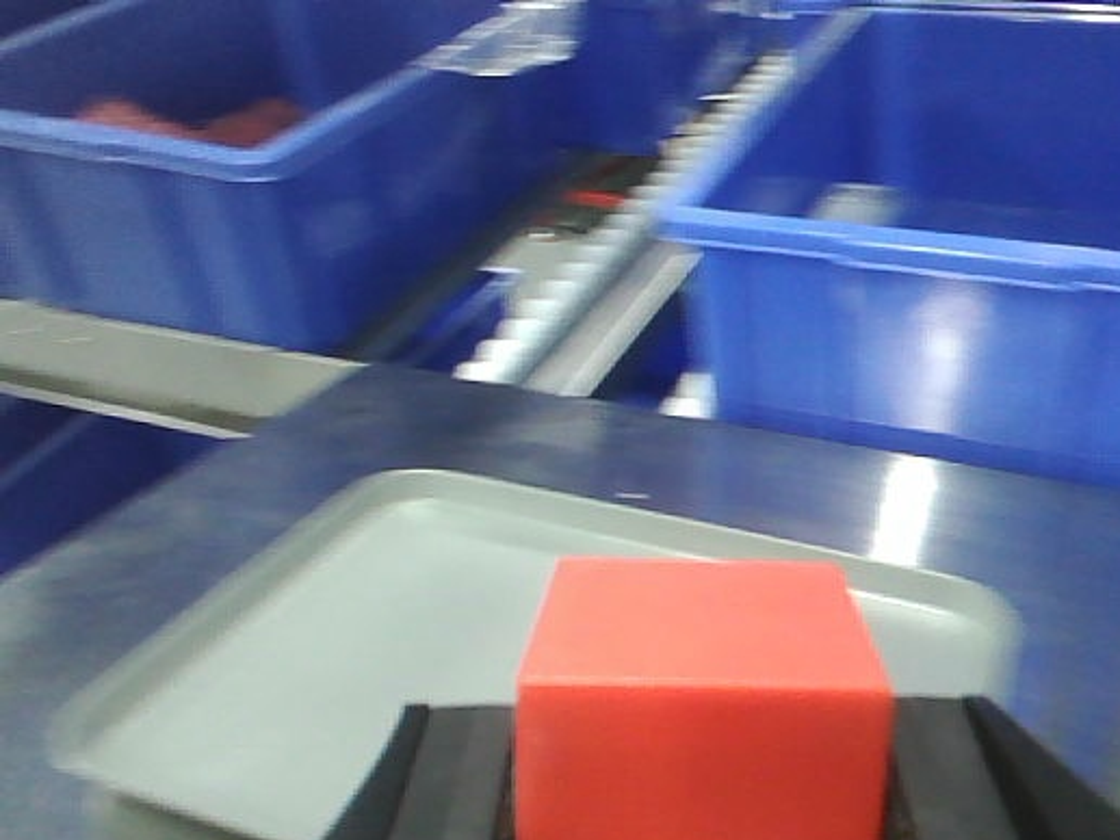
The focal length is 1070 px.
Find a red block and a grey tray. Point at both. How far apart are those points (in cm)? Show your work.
Red block: at (700, 815), depth ≈ 10.0 cm
Grey tray: at (302, 631), depth ≈ 49.3 cm
Difference in the image plane ≈ 18.3 cm
Depth difference = 49.3 − 10.0 = 39.3 cm
Total distance = √(difference in the image plane² + depth difference²) = √(18.3² + 39.3²) = 43.4 cm
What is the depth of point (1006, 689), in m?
0.465
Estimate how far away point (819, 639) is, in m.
0.108
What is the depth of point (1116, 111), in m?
0.873
